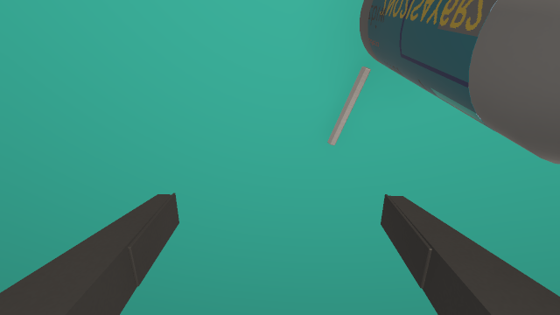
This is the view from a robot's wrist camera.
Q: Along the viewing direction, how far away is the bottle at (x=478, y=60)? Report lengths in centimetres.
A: 7.1 centimetres
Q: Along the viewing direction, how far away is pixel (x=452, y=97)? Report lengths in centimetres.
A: 9.0 centimetres
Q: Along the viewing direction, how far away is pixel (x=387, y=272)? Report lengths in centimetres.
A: 28.3 centimetres
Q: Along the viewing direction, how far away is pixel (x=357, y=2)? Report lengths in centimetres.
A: 15.2 centimetres
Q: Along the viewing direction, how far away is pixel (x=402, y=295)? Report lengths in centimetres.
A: 30.7 centimetres
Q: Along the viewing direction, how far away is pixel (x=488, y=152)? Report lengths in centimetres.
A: 21.0 centimetres
